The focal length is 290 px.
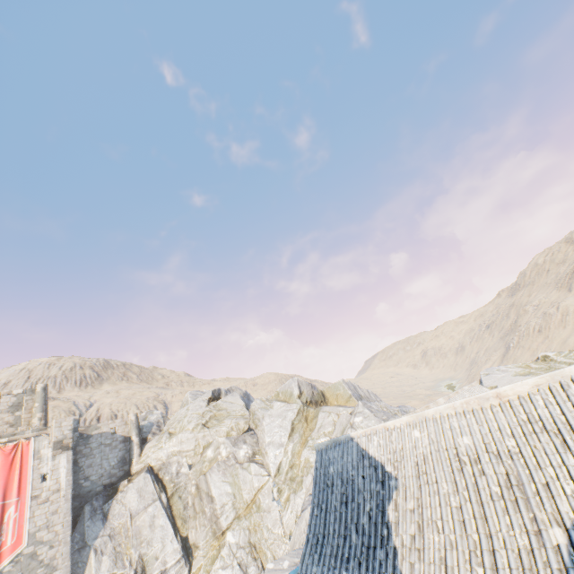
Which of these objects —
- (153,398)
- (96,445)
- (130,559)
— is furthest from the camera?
(153,398)

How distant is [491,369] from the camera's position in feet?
92.6

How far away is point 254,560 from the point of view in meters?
22.6

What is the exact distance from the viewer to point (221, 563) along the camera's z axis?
23.0 metres

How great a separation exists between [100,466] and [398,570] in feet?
114

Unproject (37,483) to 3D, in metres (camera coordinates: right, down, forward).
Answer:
(-21.01, 16.56, 24.14)

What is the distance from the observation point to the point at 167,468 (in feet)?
101

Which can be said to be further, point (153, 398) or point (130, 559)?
point (153, 398)

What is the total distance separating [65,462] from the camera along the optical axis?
25.9m

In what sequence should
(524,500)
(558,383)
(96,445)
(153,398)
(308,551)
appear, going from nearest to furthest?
(524,500) < (558,383) < (308,551) < (96,445) < (153,398)

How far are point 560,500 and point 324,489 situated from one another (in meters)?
5.41

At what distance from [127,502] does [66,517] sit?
497cm

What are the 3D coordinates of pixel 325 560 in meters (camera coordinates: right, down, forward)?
(0.90, 6.43, 6.75)

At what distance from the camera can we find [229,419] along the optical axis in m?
34.3

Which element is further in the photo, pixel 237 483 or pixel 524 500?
pixel 237 483

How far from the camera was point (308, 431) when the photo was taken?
29.4 meters

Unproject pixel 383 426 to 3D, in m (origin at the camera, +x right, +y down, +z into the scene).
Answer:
(2.63, 3.80, 7.83)

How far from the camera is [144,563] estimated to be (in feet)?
80.4

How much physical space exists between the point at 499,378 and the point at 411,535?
87.4 ft

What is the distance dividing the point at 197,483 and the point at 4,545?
14194 millimetres

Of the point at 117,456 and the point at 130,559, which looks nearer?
the point at 130,559

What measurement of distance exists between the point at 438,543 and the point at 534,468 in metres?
2.26

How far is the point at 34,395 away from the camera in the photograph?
31.0 m
